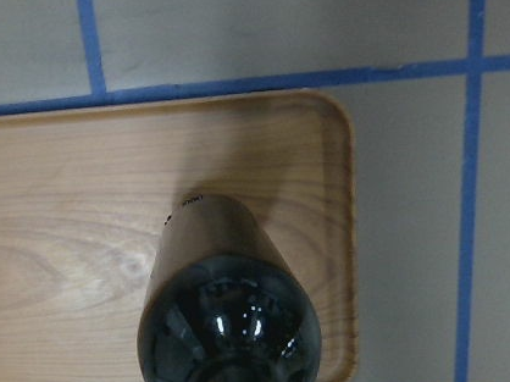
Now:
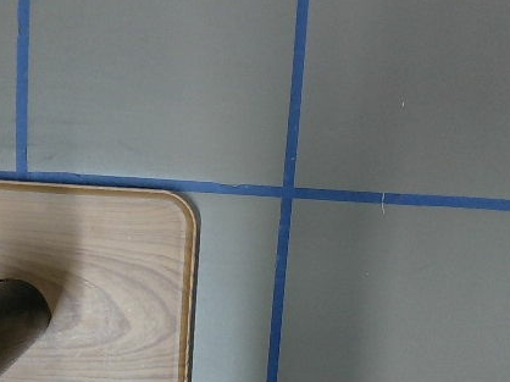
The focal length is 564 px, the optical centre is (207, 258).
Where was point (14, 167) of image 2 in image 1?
[88, 89]
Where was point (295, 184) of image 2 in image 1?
[485, 52]
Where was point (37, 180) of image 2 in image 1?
[122, 101]
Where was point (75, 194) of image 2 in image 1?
[177, 114]
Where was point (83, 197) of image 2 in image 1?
[189, 115]
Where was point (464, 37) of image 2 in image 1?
out of view
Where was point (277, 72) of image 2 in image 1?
out of view
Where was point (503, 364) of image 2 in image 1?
out of view
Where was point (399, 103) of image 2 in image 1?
out of view
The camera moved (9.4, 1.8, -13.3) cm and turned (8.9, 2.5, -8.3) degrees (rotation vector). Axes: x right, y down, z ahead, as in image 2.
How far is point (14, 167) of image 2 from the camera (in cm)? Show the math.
Same point in image 1: (88, 89)
Lens distortion: small
Corrected for the turn = (88, 89) rotated by (-8.9, -2.5, 8.3) degrees = (86, 163)
Shift in x = 86 - 14 = 72 px
Pixels from centre = 86 - 207 = -121 px
Depth = (focal length * move right - pixels from centre * move ahead) / shift = (564 * 9.4 - (-121) * (-13.3)) / 72 = (5301.6 - 1609.3) / 72 = 3692.3 / 72 = 51.3 cm
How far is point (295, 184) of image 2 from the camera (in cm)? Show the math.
Same point in image 1: (485, 52)
Lens distortion: small
Corrected for the turn = (485, 52) rotated by (-8.9, -2.5, 8.3) degrees = (464, 187)
Shift in x = 464 - 295 = 169 px
Pixels from centre = 464 - 207 = 257 px
Depth = (focal length * move right - pixels from centre * move ahead) / shift = (564 * 9.4 - 257 * (-13.3)) / 169 = (5301.6 - (-3418.1)) / 169 = 8719.7 / 169 = 51.6 cm
